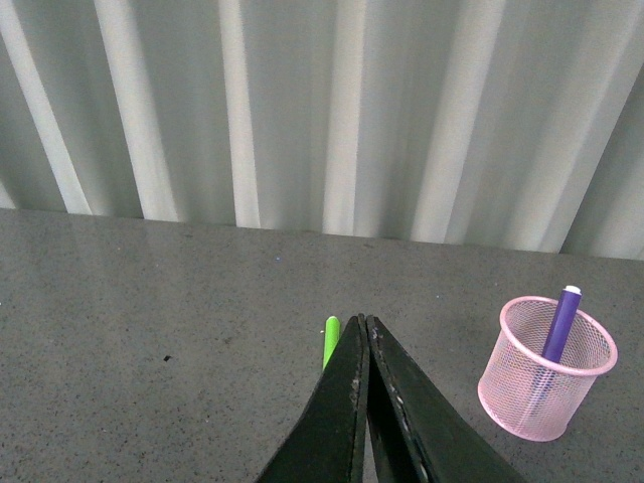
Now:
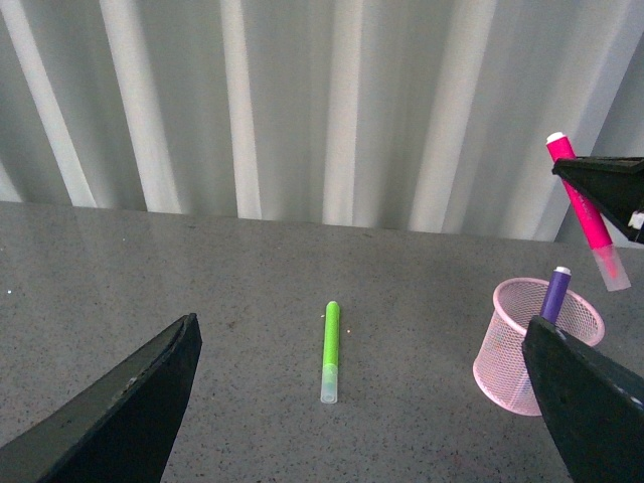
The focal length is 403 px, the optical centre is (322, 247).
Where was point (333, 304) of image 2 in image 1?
[333, 319]
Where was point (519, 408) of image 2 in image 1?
[527, 433]
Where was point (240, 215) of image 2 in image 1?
[239, 224]
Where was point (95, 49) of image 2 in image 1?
[90, 53]
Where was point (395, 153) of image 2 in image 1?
[398, 161]
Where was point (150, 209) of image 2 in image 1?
[146, 217]
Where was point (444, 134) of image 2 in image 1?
[448, 142]
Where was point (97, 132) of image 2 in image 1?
[92, 137]
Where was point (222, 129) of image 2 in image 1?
[221, 135]
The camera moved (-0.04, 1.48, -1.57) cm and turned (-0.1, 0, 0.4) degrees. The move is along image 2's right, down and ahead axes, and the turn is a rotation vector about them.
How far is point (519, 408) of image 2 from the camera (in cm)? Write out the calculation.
In image 1: (527, 433)
Lens distortion: small
Without the rotation = (527, 433) rotated by (0.1, 0, -0.4) degrees = (528, 431)
Parallax in y = 431 - 408 = 23 px
Pixels from centre = 431 - 247 = 184 px
Depth = (focal length * move down - pixels from centre * move ahead) / parallax = (403 * 1.48 - 184 * (-1.57)) / 23 = (596.44 - (-288.88)) / 23 = 885.32 / 23 = 38.5 cm
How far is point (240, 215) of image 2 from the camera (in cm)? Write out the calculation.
In image 1: (239, 224)
Lens distortion: small
Without the rotation = (239, 224) rotated by (0.1, 0, -0.4) degrees = (239, 224)
Parallax in y = 224 - 215 = 9 px, too small to triangulate
Depth ~ 68.6 cm
